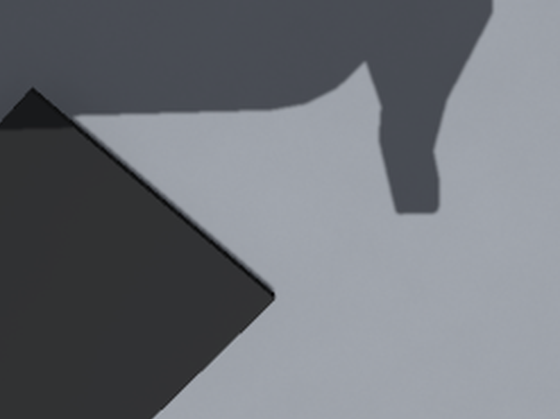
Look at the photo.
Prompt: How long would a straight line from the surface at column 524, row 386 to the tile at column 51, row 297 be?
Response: 9.2 centimetres.

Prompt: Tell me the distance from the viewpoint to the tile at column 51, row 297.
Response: 22.1 centimetres.

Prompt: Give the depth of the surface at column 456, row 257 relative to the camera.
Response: 22.5 centimetres.

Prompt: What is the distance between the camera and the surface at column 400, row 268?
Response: 22.6 centimetres.

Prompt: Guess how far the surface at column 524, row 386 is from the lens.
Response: 23.6 centimetres.

